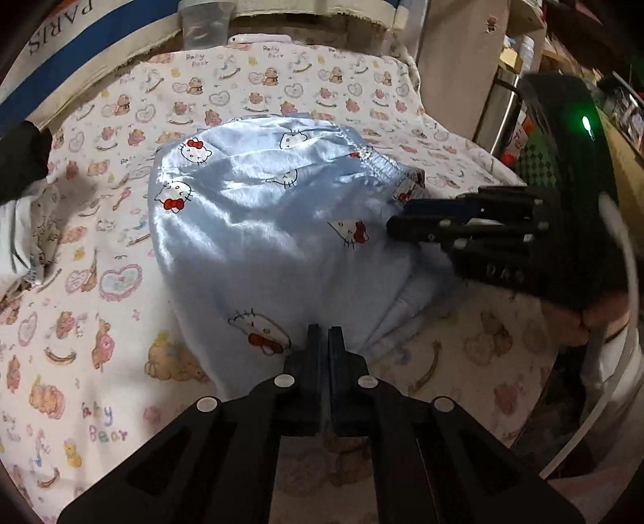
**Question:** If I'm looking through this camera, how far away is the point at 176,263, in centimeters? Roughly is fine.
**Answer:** 12 cm

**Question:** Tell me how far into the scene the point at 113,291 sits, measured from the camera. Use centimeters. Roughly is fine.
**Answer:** 12 cm

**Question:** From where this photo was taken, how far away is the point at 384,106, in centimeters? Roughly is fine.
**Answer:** 43 cm

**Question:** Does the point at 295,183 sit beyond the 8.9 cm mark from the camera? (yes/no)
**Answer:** yes

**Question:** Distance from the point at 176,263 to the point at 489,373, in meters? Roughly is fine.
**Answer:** 0.20 m

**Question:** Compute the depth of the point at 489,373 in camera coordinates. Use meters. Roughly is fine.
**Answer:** 0.12 m

